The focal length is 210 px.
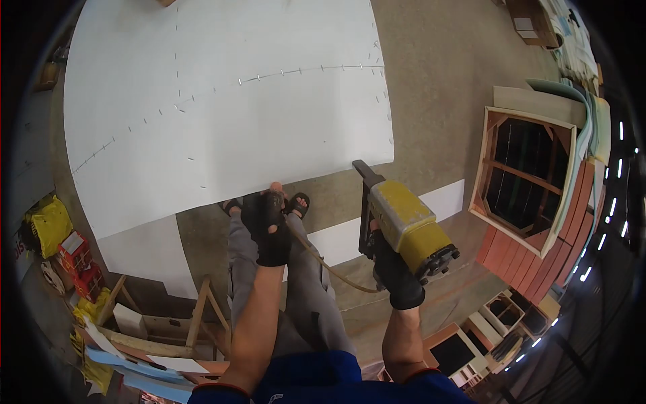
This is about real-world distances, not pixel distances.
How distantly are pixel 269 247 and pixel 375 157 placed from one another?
221mm

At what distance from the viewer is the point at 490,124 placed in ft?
4.611

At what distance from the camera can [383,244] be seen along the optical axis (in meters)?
0.241

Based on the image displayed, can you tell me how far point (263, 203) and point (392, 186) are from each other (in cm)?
18.2

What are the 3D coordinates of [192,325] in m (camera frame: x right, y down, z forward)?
(-0.772, 0.686, 0.841)

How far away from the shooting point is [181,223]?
1113mm

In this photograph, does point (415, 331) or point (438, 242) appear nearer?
point (438, 242)

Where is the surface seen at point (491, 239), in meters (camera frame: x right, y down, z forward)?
(2.081, 0.436, 1.997)

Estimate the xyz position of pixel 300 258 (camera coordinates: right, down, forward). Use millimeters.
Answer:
(-107, 212, 795)

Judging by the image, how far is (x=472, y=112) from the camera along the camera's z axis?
1.358 m

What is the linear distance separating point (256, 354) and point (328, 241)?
0.899m

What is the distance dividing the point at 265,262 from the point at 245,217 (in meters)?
0.079

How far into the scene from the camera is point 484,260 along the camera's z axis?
2.245 meters

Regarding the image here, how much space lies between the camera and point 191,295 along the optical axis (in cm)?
130.2

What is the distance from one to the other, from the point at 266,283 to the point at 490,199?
87.17 inches

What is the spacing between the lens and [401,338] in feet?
0.906

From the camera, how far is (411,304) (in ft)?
0.780

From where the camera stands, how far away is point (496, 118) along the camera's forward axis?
138.0 cm

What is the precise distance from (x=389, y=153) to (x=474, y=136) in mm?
1781
